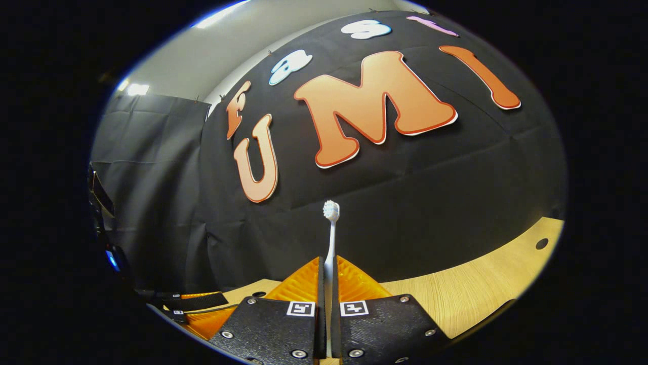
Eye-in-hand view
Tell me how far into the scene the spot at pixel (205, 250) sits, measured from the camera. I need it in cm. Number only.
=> 64.1
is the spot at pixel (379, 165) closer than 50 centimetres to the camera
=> yes
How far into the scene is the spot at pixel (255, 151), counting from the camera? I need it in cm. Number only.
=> 55.9
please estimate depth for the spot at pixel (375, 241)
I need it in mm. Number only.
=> 351
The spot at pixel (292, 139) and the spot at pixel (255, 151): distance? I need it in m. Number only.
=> 0.202
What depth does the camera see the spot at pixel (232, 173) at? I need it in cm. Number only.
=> 65.2
